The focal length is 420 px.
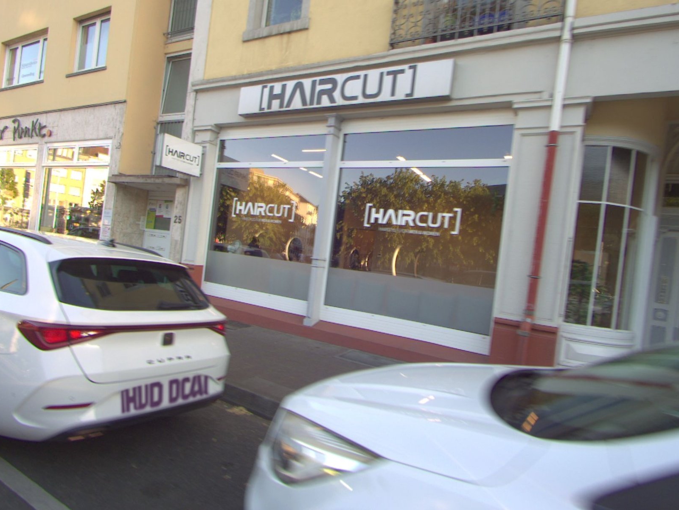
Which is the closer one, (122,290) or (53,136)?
(122,290)

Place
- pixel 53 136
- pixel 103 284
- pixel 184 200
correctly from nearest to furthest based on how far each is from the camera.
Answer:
pixel 103 284, pixel 184 200, pixel 53 136

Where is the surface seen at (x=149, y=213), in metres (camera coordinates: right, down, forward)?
(-4.84, -1.01, 10.55)

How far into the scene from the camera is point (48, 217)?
39.0ft

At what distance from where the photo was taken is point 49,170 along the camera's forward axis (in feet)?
38.7

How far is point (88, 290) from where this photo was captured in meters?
2.62

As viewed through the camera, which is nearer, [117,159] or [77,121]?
[117,159]

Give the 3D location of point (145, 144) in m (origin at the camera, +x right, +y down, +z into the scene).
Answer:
(-4.88, -2.66, 10.45)

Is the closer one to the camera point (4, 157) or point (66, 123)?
point (66, 123)

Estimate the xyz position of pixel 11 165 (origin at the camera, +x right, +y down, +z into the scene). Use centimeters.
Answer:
(-1008, -264, 1269)

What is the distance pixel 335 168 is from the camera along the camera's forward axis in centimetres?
714

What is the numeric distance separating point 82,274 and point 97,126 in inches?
370

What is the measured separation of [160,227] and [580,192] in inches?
378

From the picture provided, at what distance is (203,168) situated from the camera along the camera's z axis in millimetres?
8527

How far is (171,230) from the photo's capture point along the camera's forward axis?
10.2 metres

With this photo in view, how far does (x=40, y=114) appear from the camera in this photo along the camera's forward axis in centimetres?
1189

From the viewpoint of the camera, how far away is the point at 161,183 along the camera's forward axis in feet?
29.1

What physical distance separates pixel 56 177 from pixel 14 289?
37.5 ft

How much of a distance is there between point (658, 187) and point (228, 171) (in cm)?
763

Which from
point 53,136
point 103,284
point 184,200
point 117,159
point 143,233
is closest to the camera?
point 103,284

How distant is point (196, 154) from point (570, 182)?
258 inches

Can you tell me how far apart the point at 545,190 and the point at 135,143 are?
9182 millimetres

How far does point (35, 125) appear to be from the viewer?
1198 centimetres
